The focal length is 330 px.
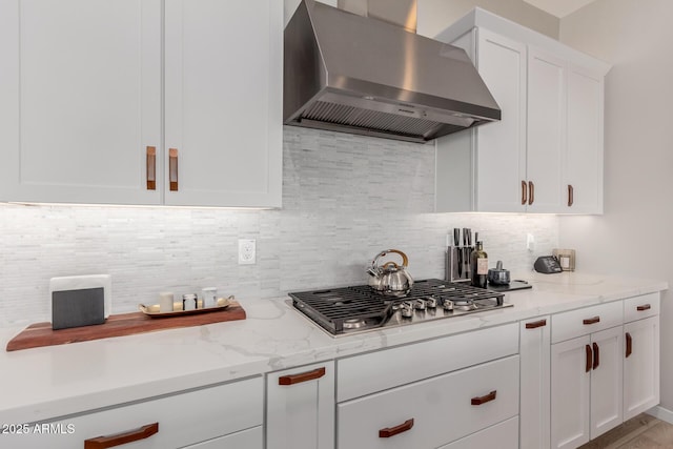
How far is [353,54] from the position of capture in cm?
133

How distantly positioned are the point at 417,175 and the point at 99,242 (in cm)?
165

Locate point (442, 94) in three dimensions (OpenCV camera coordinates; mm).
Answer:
(459, -566, 1452)

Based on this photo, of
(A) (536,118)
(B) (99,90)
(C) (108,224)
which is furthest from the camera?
(A) (536,118)

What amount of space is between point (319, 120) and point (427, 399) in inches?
50.5

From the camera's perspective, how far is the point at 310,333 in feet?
3.77

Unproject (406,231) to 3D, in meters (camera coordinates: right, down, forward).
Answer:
(0.42, 0.04, 2.01)

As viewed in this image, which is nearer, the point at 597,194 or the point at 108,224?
the point at 108,224

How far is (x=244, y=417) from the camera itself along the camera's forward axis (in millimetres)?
941

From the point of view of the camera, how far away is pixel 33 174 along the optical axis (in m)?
1.00

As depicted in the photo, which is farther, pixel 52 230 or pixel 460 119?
pixel 460 119

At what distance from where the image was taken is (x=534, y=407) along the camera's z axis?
1.54 metres

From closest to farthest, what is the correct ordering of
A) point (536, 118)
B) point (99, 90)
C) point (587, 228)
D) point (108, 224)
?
point (99, 90)
point (108, 224)
point (536, 118)
point (587, 228)

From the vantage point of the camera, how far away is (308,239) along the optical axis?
174 centimetres

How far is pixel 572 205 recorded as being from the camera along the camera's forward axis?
86.7 inches

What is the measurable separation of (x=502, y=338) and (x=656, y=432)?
167cm

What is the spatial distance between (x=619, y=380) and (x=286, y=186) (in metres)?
2.16

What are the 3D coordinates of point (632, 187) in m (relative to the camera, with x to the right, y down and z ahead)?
(2.02, -0.25, 2.28)

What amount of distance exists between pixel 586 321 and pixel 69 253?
2.37m

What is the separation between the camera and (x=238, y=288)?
62.2 inches

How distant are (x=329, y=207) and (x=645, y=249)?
215 centimetres

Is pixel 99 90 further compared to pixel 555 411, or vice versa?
pixel 555 411

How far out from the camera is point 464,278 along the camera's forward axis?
83.9 inches
